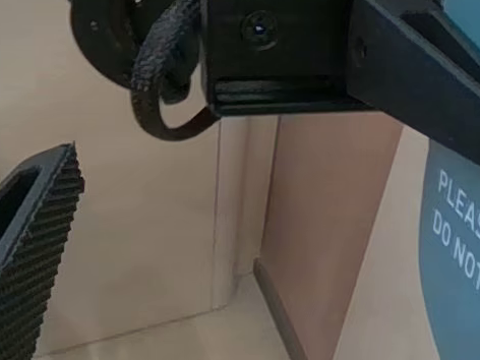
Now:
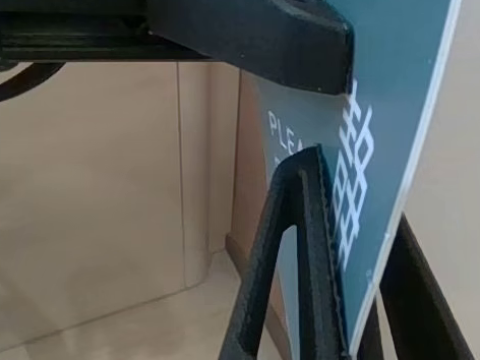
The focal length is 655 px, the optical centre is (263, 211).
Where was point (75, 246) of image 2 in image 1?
[108, 262]
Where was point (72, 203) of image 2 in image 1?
[109, 221]
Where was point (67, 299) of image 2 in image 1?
[96, 313]
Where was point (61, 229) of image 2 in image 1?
[96, 245]
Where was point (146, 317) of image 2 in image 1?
[172, 337]
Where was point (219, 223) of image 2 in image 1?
[249, 248]
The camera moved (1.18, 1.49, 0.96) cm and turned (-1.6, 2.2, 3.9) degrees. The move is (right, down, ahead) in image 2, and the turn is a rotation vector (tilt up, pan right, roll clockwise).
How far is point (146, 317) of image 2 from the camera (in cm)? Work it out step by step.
Match in image 1: (172, 337)
Lens distortion: small
With the camera's turn undone = (172, 337) rotated by (1.6, -2.2, -3.9) degrees = (155, 326)
Disparity in x = 155 - 146 = 9 px, too small to triangulate
Depth ≈ 109.9 cm
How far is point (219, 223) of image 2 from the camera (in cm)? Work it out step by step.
Match in image 1: (249, 248)
Lens distortion: small
With the camera's turn undone = (249, 248) rotated by (1.6, -2.2, -3.9) degrees = (226, 231)
Disparity in y = 231 - 223 = 8 px, too small to triangulate
Depth ≈ 112.7 cm
